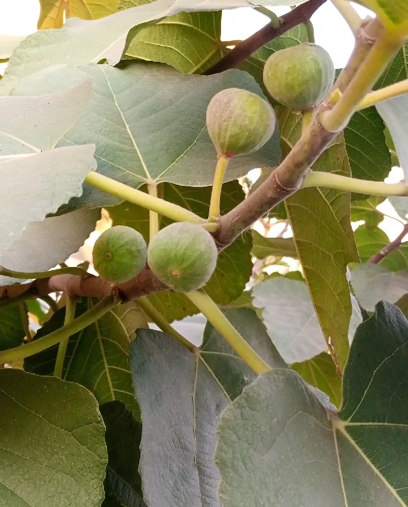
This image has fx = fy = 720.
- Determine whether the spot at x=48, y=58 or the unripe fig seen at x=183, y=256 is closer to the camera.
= unripe fig seen at x=183, y=256
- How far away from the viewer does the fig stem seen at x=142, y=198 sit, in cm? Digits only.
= 39.6
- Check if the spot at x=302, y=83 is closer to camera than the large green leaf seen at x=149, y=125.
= yes
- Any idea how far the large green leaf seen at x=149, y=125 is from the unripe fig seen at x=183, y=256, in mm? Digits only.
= 138
